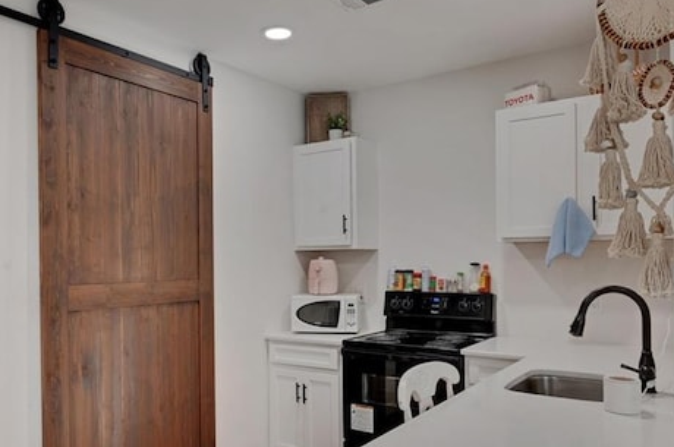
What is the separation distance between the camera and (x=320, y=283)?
3.70m

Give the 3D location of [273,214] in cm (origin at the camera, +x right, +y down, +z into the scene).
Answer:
(-43, -6, 367)

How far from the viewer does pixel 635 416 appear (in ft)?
5.21

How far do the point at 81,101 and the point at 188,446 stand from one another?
1.87m

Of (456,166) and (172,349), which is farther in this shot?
(456,166)

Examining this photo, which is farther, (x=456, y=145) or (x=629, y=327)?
(x=456, y=145)

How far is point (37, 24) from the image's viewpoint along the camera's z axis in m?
2.36

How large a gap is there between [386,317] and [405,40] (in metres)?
1.72

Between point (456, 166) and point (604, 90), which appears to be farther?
point (456, 166)

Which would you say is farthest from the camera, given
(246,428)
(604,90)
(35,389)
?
(246,428)

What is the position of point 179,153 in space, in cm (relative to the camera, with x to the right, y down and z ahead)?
(-86, -38, 299)

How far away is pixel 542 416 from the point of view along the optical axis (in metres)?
1.57

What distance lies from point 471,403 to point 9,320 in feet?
6.05

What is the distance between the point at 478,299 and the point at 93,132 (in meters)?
2.31

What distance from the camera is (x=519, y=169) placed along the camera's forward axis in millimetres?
3056

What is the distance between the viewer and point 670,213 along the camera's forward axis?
2.38m

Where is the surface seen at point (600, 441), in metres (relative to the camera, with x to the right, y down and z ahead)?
(0.64, 0.54, 1.37)

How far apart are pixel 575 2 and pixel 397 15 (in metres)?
0.80

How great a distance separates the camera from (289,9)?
264 centimetres

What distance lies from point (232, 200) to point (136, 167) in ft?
2.33

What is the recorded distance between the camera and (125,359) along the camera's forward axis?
2.65 meters

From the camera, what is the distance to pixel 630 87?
1.26 metres

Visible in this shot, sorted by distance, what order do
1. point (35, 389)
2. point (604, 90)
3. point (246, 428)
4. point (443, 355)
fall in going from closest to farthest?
point (604, 90)
point (35, 389)
point (443, 355)
point (246, 428)
